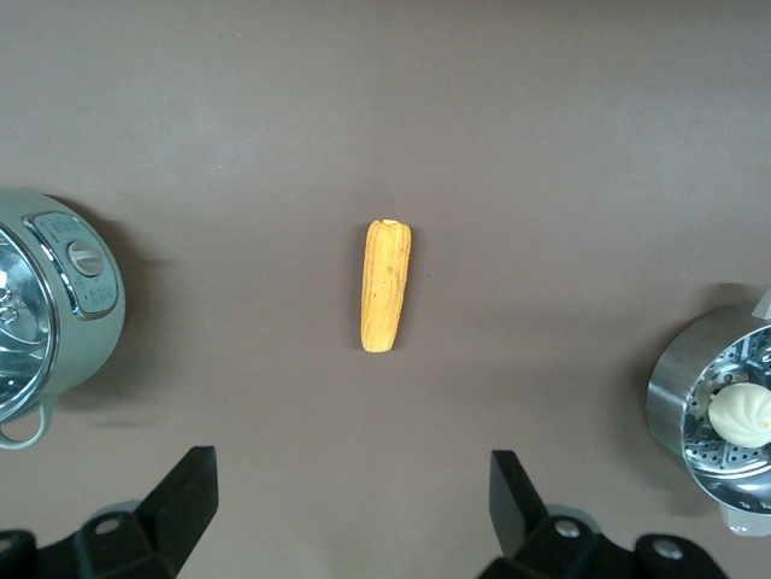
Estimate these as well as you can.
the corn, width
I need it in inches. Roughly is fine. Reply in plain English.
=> The breadth of the corn is about 2 in.
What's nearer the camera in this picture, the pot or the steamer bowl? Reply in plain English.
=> Of the two, the pot and the steamer bowl, the one nearest the camera is the pot.
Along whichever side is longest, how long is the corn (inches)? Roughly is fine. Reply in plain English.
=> Measured along its longest side, the corn is about 6 in.
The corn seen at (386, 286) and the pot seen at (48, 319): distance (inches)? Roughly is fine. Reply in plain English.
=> The segment joining the corn and the pot has a length of 13 in.
